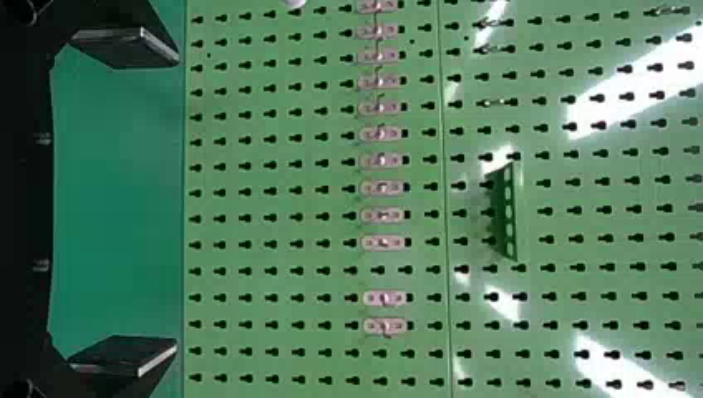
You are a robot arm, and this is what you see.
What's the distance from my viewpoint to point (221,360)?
approx. 672 mm
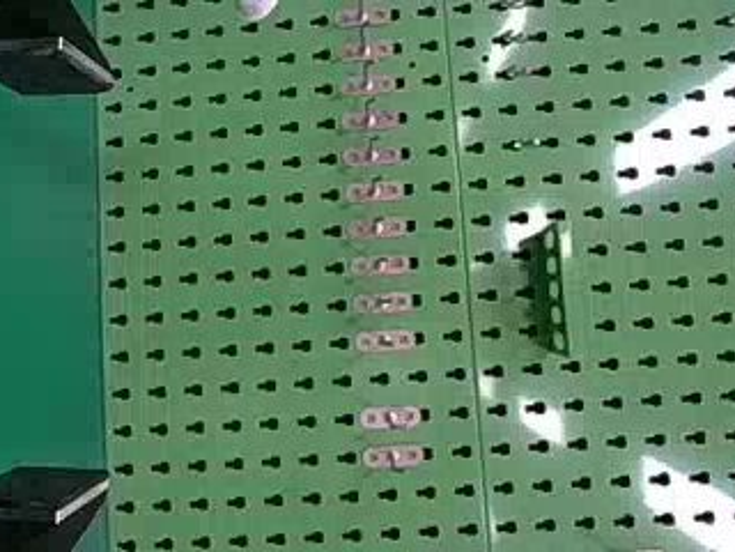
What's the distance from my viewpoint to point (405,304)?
approx. 657 mm
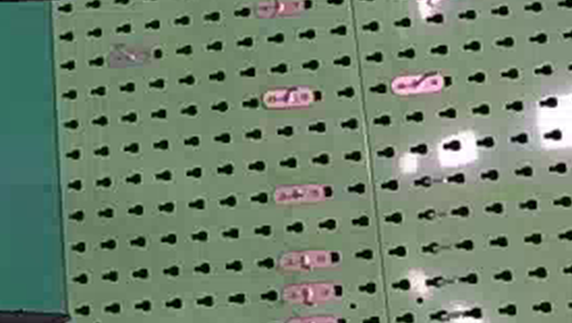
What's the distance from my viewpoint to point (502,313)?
approx. 663 mm
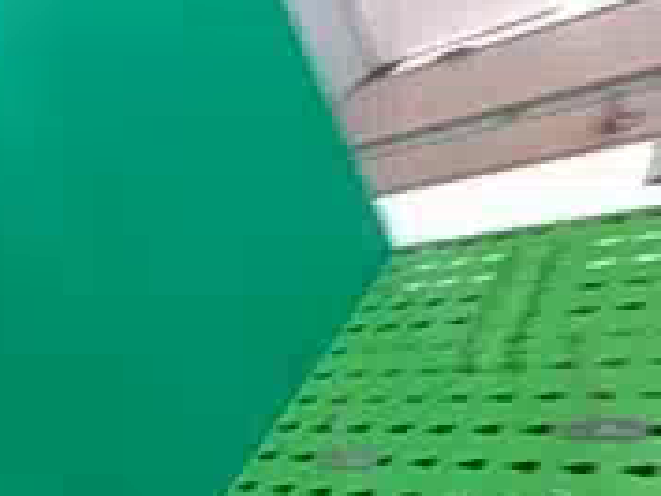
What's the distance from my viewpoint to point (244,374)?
approx. 955 mm
